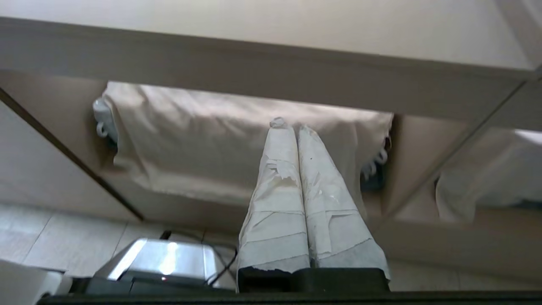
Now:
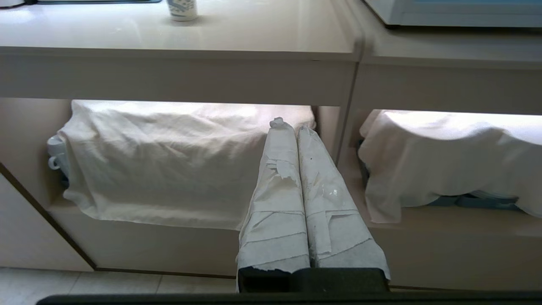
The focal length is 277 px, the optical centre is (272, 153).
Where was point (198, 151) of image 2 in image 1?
[261, 130]
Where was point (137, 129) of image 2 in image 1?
[190, 97]
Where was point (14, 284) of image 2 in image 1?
[70, 224]
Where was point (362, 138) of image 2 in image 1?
hidden
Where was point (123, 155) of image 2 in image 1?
[175, 127]
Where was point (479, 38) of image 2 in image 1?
out of view
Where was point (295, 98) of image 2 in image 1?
[418, 111]
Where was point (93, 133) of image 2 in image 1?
[141, 98]
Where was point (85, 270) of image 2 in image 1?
[131, 220]
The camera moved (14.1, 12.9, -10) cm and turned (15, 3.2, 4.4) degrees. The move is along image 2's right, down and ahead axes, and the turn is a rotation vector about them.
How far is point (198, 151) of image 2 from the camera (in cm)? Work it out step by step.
Match in image 1: (261, 130)
Lens distortion: small
Without the rotation = (261, 130) rotated by (-15, -3.2, -4.4) degrees = (246, 205)
Disparity in y = 205 - 151 = 54 px
Pixels from centre = 205 - 153 = 52 px
Depth = (focal length * move down - pixels from centre * move ahead) / disparity = (277 * 12.9 - 52 * (-10)) / 54 = (3573.3 - (-520)) / 54 = 4093.3 / 54 = 75.8 cm
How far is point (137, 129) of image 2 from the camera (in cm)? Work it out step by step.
Match in image 1: (190, 97)
Lens distortion: small
Without the rotation = (190, 97) rotated by (-15, -3.2, -4.4) degrees = (173, 177)
Disparity in y = 177 - 129 = 48 px
Pixels from centre = 177 - 153 = 24 px
Depth = (focal length * move down - pixels from centre * move ahead) / disparity = (277 * 12.9 - 24 * (-10)) / 48 = (3573.3 - (-240)) / 48 = 3813.3 / 48 = 79.4 cm
